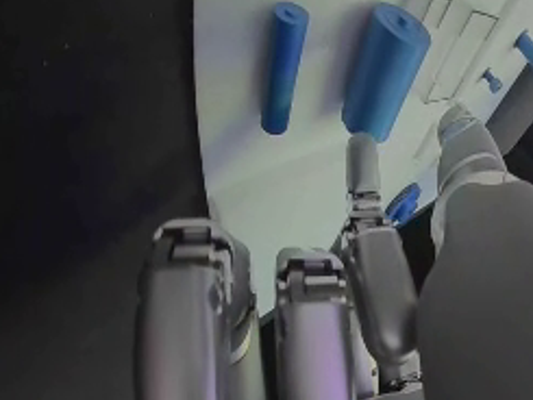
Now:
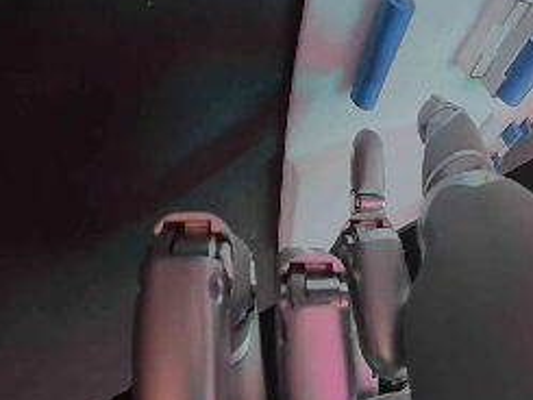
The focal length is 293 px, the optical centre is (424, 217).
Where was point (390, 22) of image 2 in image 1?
[285, 37]
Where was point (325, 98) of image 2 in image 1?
[237, 127]
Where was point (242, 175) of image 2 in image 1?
[167, 214]
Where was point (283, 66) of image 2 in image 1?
[188, 99]
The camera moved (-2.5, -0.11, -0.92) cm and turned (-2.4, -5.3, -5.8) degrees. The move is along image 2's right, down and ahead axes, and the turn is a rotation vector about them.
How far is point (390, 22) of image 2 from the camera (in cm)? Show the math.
Match in image 1: (285, 37)
Lens distortion: too large to triangulate
Depth ≈ 10.9 cm
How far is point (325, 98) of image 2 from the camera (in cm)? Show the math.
Match in image 1: (237, 127)
Lens distortion: too large to triangulate
Depth ≈ 13.9 cm
